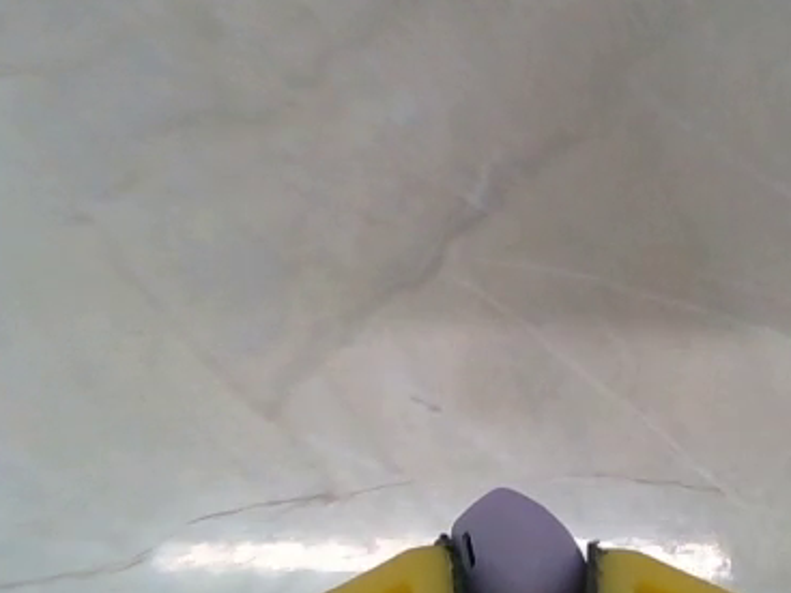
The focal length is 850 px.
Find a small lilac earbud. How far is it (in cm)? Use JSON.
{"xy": [519, 563], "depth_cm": 8.4}
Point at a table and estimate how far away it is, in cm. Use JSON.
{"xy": [695, 87], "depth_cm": 11.7}
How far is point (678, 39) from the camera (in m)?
0.116
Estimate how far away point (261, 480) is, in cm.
13.7
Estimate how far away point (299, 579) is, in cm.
14.0
